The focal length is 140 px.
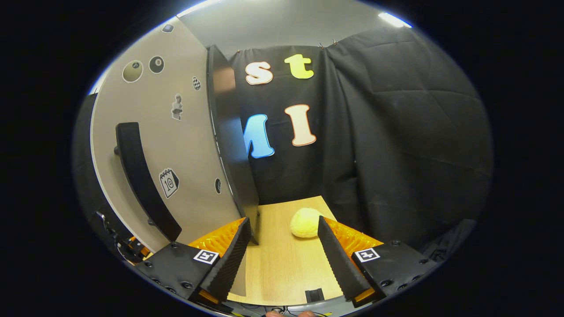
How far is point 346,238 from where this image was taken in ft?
0.301

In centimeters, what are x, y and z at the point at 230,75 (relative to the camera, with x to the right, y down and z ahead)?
(-22.9, -43.1, 47.5)

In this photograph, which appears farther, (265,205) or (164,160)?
(265,205)

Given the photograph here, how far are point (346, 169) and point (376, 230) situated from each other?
0.497m

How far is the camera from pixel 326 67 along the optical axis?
767 millimetres

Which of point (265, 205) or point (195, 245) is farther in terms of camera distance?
point (265, 205)

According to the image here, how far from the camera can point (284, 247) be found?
51.1 centimetres

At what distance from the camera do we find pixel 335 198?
0.938m

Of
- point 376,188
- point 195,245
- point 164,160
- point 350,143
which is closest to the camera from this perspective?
point 195,245

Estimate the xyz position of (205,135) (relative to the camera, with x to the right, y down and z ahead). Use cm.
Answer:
(-18.4, -7.0, 29.3)

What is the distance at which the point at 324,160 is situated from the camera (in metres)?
0.916

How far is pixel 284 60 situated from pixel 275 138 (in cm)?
68.3

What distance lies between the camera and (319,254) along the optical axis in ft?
1.428

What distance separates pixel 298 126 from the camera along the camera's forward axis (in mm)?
868

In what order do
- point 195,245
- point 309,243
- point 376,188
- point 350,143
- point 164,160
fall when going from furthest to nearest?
point 350,143 → point 376,188 → point 309,243 → point 164,160 → point 195,245

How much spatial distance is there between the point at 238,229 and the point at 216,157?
0.921ft

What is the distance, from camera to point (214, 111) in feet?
1.062

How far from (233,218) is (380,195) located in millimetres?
721

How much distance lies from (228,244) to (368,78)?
2.965 feet

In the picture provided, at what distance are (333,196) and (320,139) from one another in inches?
18.59

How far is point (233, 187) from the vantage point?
410 mm

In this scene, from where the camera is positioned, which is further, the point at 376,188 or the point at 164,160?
the point at 376,188

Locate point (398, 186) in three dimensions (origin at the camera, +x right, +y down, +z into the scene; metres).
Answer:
(0.578, 0.138, 0.516)
